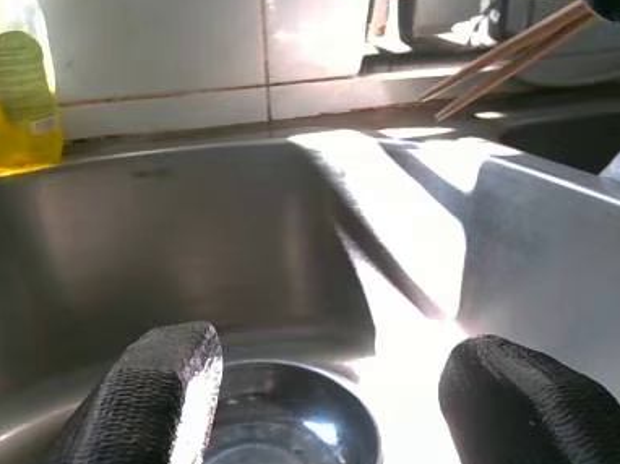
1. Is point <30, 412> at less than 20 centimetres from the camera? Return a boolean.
False
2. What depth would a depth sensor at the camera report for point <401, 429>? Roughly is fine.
Approximately 50 centimetres
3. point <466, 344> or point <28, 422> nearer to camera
Point <466, 344>
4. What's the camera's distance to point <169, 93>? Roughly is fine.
Approximately 58 centimetres
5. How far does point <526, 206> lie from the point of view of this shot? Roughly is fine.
Approximately 44 centimetres
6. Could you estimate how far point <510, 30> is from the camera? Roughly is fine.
Approximately 55 centimetres
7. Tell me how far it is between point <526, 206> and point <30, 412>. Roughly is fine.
Approximately 39 centimetres
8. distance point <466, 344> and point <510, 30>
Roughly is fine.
Approximately 50 centimetres
